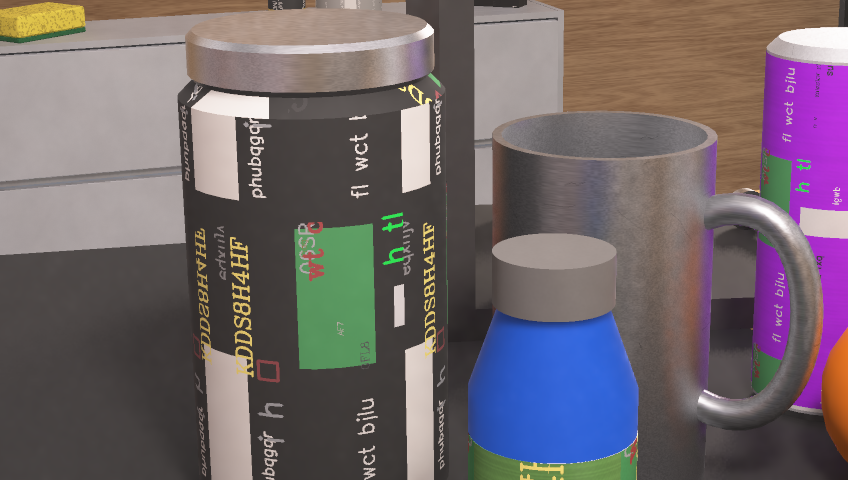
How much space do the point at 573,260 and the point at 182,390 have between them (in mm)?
270

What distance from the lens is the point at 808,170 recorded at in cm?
55.1

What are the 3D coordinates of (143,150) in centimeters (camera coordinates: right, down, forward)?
(-34.1, -10.9, 197.3)

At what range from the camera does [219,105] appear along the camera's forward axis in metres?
0.465

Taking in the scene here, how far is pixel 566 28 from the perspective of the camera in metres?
3.061

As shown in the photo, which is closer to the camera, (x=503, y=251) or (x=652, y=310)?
(x=503, y=251)

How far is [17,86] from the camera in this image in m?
1.905

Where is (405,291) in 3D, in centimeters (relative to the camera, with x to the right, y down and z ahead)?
(-0.5, 1.5, 48.1)

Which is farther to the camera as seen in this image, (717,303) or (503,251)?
(717,303)

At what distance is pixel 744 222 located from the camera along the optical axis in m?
0.495

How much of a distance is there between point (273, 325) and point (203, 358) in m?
0.034

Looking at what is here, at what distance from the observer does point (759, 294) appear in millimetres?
583

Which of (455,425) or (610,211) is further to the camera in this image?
(455,425)

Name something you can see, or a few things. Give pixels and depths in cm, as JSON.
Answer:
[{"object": "bottle", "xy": [553, 367], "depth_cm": 38.1}]

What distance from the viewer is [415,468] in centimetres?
50.0

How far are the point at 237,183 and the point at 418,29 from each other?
0.071 metres

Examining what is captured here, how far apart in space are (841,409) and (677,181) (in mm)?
91

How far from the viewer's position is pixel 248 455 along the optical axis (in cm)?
49.0
